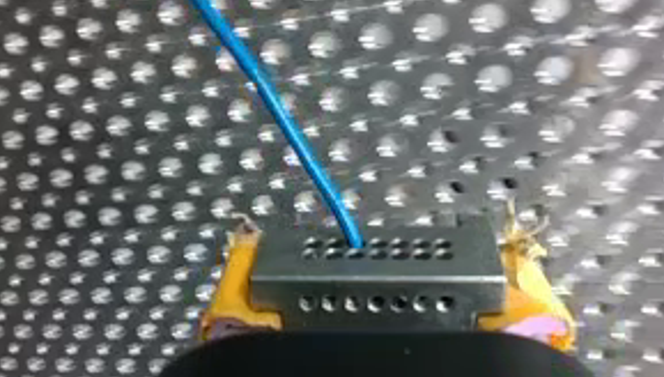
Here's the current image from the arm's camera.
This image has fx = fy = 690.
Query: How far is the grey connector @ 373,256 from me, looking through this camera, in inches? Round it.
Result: 5
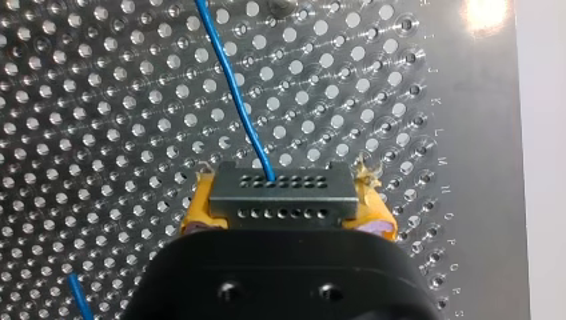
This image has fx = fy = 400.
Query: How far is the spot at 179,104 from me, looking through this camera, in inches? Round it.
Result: 11
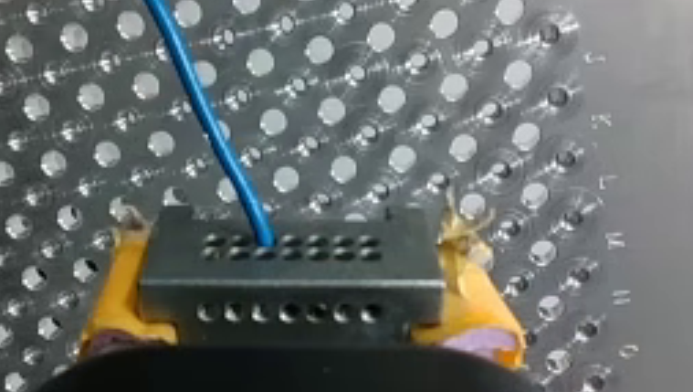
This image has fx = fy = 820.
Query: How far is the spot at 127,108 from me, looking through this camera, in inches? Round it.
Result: 11
